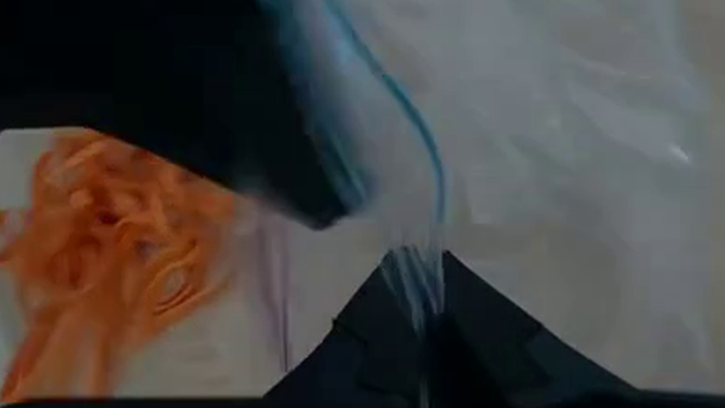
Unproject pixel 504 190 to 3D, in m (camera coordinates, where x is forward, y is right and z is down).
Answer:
(0.241, 0.056, -0.005)

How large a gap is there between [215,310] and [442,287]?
0.629 ft

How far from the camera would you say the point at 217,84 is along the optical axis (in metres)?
0.117

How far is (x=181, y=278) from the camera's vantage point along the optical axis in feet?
0.867

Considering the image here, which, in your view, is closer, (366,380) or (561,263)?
(366,380)

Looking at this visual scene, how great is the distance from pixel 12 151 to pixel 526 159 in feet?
0.859

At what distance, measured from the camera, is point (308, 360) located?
2.62 inches

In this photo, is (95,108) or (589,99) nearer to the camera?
(95,108)

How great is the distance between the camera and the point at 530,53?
0.831 feet

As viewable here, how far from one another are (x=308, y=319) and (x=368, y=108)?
95 millimetres

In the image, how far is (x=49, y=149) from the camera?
1.003ft

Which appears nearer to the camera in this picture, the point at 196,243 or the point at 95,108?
the point at 95,108

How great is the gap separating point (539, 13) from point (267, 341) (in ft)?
0.593

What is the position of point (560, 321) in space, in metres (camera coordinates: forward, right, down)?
(0.222, 0.072, 0.043)

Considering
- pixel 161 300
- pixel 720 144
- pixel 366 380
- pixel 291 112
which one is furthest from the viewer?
pixel 161 300

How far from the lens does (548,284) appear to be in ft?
0.744

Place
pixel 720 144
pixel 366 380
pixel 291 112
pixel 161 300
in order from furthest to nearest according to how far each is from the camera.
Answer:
pixel 161 300
pixel 720 144
pixel 291 112
pixel 366 380

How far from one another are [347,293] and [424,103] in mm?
88

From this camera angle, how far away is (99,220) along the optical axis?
26.8 centimetres

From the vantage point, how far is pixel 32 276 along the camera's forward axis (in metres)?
0.277

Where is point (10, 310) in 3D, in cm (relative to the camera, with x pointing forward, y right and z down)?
(28.6, -16.9, 5.1)

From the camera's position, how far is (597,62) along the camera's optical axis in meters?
0.245

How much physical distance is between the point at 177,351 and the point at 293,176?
161 mm
